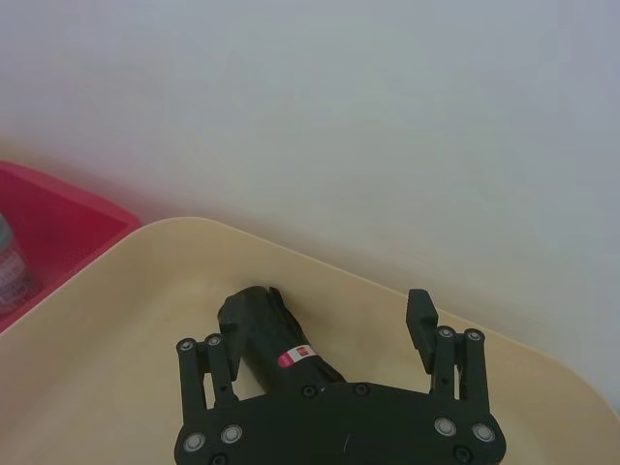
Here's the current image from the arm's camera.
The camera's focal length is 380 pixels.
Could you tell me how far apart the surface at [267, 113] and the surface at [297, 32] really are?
Approx. 5.6 cm.
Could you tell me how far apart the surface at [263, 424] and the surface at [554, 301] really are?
Approx. 20.9 cm.
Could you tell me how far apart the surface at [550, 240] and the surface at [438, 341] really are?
Approx. 11.6 cm.
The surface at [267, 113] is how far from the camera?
Approx. 24.7 cm.
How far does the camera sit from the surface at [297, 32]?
Approx. 20.6 cm.
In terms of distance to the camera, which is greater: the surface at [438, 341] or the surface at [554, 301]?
The surface at [554, 301].
